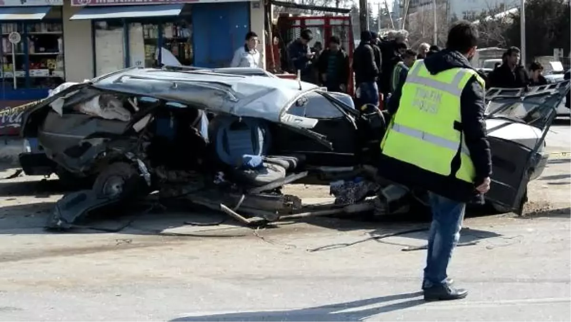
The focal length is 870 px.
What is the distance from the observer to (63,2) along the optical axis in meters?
15.7

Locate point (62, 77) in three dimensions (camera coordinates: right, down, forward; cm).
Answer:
(-422, -158, 1641)

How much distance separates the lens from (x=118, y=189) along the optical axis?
911cm

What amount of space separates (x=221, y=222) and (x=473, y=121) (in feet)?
13.9

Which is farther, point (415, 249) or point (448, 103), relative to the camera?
point (415, 249)

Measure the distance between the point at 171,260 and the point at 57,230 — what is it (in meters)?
1.86

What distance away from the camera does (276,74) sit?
52.5ft

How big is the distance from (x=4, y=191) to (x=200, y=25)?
5.77m

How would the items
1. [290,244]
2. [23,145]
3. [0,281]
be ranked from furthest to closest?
[23,145], [290,244], [0,281]

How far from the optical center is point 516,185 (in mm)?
8484

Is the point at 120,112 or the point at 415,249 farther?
the point at 120,112

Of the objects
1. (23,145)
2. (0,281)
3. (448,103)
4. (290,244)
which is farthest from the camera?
(23,145)

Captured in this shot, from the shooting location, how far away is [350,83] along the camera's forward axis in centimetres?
1631

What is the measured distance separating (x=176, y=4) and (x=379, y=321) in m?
11.0

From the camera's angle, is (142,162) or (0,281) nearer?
(0,281)

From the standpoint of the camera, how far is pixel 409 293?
6199 mm

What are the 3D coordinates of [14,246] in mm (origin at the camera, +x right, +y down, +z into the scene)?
(-2566, 806, 8242)

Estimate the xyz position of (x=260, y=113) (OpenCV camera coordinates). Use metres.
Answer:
(-0.24, -0.48, 8.65)

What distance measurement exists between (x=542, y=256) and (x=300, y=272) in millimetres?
2079

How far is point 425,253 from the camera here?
7.62 meters

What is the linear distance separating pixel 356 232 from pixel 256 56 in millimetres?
6081

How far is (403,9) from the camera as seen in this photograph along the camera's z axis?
4838 centimetres

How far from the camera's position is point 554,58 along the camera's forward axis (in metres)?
48.8
